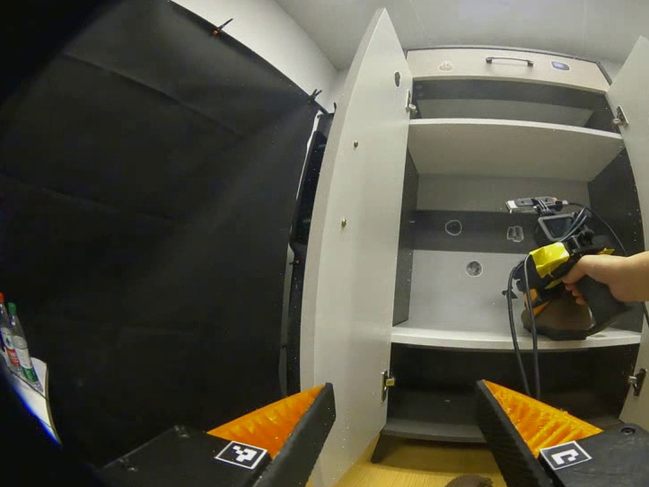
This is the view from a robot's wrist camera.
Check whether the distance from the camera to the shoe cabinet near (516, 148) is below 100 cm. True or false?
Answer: true
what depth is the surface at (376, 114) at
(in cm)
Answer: Looks like 36.8 cm.
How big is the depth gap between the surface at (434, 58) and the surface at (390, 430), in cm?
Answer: My estimate is 19.6 cm.
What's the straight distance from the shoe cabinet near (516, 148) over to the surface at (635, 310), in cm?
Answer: Close to 50.1 cm.
